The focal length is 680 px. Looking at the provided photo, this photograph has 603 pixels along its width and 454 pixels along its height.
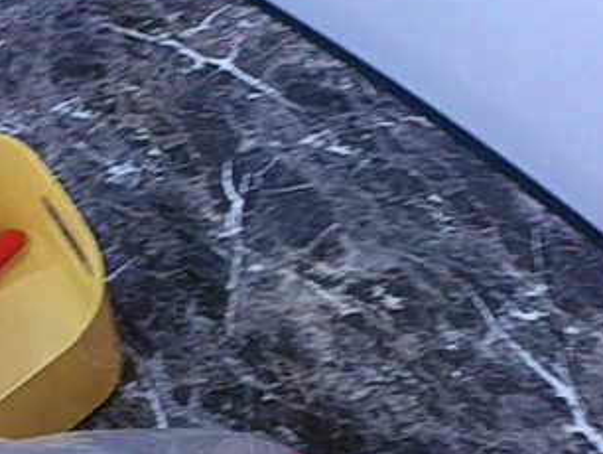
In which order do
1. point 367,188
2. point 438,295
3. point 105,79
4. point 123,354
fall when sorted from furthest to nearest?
1. point 105,79
2. point 367,188
3. point 438,295
4. point 123,354

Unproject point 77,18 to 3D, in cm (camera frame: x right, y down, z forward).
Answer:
(-25.5, -24.0, 72.2)

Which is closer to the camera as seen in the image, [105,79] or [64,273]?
[64,273]

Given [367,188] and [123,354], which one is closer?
[123,354]

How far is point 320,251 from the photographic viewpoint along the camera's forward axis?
53.7 cm

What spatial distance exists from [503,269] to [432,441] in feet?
0.523

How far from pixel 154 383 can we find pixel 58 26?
0.452m

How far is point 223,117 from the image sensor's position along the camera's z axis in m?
0.625

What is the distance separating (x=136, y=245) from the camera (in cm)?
53.9

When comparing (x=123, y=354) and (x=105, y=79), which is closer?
(x=123, y=354)

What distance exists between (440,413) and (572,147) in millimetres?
260

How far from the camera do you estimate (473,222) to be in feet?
1.826

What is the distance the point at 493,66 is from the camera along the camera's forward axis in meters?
0.567

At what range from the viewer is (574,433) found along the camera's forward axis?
447 millimetres

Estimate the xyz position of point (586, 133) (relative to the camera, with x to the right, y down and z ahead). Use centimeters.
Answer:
(23.6, -8.3, 52.9)

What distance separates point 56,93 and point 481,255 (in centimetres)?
44.0

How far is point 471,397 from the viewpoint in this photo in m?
0.465

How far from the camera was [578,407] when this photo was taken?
0.459 metres

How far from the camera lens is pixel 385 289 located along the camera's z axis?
51.7 cm

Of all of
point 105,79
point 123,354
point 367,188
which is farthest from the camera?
point 105,79

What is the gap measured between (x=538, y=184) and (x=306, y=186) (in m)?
0.217

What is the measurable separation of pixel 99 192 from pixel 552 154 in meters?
0.398

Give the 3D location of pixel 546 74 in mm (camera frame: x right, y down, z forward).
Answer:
(201, -131, 529)
